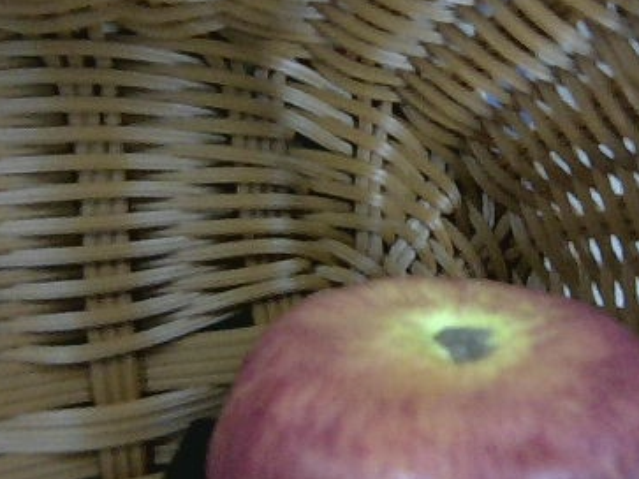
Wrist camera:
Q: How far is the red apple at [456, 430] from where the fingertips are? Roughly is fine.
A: Roughly 2in
